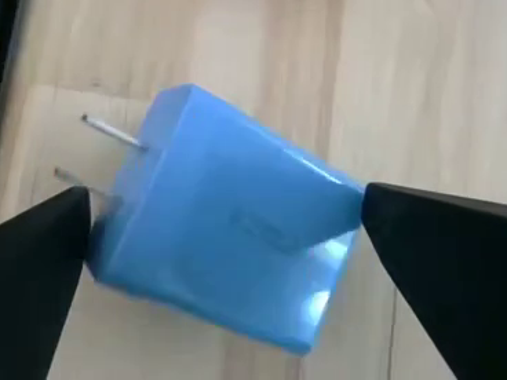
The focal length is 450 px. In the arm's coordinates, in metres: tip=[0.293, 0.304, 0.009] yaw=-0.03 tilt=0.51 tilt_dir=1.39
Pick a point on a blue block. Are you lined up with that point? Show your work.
Blue block: at (225, 233)
Spot straight below the gripper: (234, 207)
Error right in the image ≈ -0.004 m
Error up in the image ≈ -0.006 m
Image right, in the arm's axes = (cos(yaw), sin(yaw)) = (cos(-0.03), sin(-0.03)) = (1.000, -0.030)
Image up, in the arm's axes = (-sin(yaw), cos(yaw)) = (0.030, 1.000)
Move = error right × image right + error up × image up = -0.004 × (1.000, -0.030) + (-0.006) × (0.030, 1.000) = (-0.004, -0.006) m
Goal = tip + move = (0.293, 0.304) + (-0.004, -0.006) = (0.289, 0.298) m
Length of the move = √((-0.004)² + (-0.006)²) = 0.007 m
Lined up (within 0.02 m)? 0.007 < 0.02, so yes
